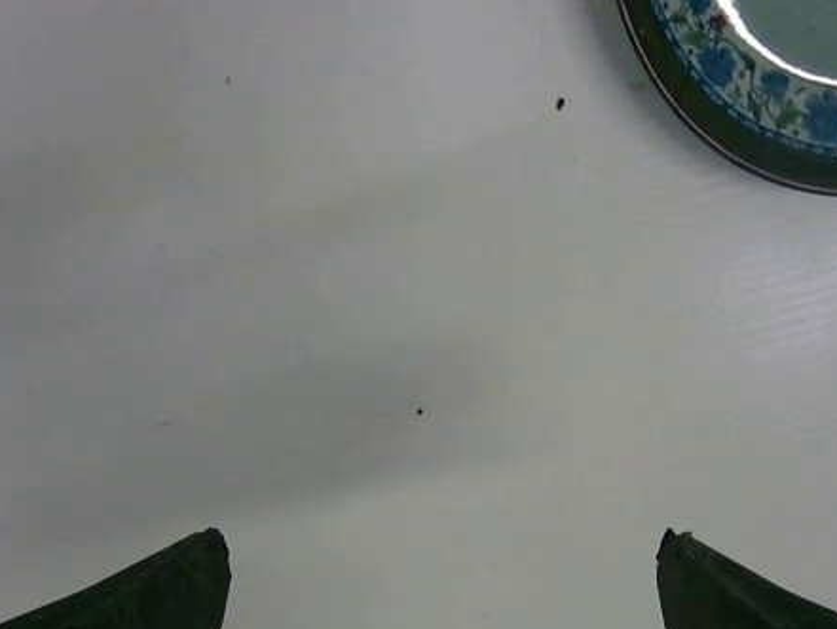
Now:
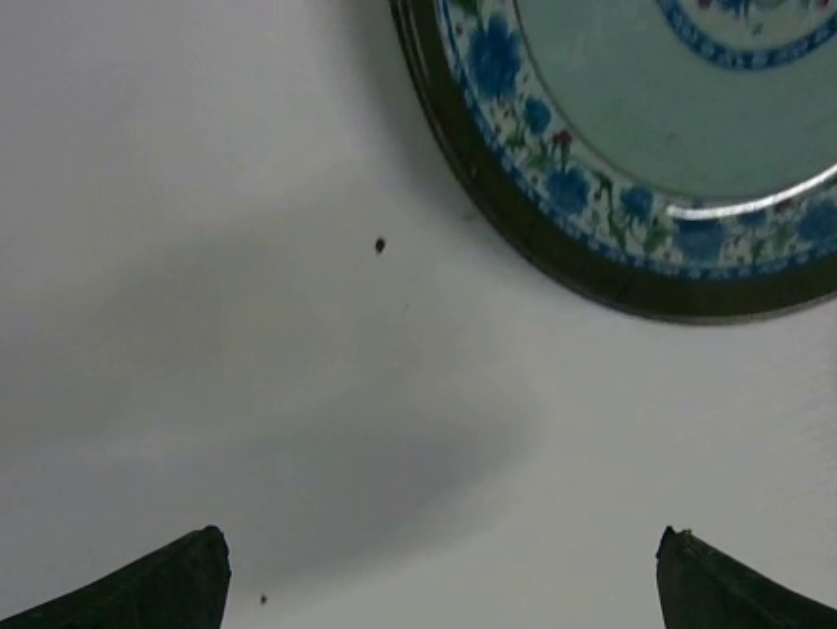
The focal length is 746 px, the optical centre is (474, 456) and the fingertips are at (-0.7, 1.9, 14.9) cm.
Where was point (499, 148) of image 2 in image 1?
[665, 20]
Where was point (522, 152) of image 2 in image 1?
[683, 28]
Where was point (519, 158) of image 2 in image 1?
[679, 32]
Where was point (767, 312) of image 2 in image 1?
out of view
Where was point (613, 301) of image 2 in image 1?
[743, 160]
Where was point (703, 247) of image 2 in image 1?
[829, 130]
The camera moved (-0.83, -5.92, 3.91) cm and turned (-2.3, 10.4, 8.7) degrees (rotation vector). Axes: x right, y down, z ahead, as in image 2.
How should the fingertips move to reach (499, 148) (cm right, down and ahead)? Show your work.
Same point in image 1: (665, 20)
Lens distortion: small
With the camera's turn undone = (665, 20) rotated by (2.3, -10.4, -8.7) degrees = (459, -25)
Shift in y = -25 - 148 = -173 px
Pixels from centre = -25 - 456 = -481 px
Depth = (focal length · move down - pixels from centre · move ahead) / shift = (746 · (-5.92) - (-481) · 3.91) / (-173) = (-4416.32 - (-1880.71)) / (-173) = -2535.61 / (-173) = 14.7 cm
Right of the camera = (x - centre x) · depth / focal length = (499 - 474) · 14.7 / 746 = 0.5 cm
Down from the camera = (y - centre y) · depth / focal length = (148 - 456) · 14.7 / 746 = -6.1 cm
Offset = (right, down, depth) - fingertips = (0.5, -6.1, 14.7) - (-0.7, 1.9, 14.9) = (1.2, -8.0, -0.2) cm
Between the fingers? no
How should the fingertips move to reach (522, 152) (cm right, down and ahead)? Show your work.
Same point in image 1: (683, 28)
Lens distortion: small
With the camera's turn undone = (683, 28) rotated by (2.3, -10.4, -8.7) degrees = (478, -18)
Shift in y = -18 - 152 = -170 px
Pixels from centre = -18 - 456 = -474 px
Depth = (focal length · move down - pixels from centre · move ahead) / shift = (746 · (-5.92) - (-474) · 3.91) / (-170) = (-4416.32 - (-1853.34)) / (-170) = -2562.98 / (-170) = 15.1 cm
Right of the camera = (x - centre x) · depth / focal length = (522 - 474) · 15.1 / 746 = 1.0 cm
Down from the camera = (y - centre y) · depth / focal length = (152 - 456) · 15.1 / 746 = -6.2 cm
Offset = (right, down, depth) - fingertips = (1.0, -6.2, 15.1) - (-0.7, 1.9, 14.9) = (1.7, -8.1, 0.2) cm
Between the fingers? no
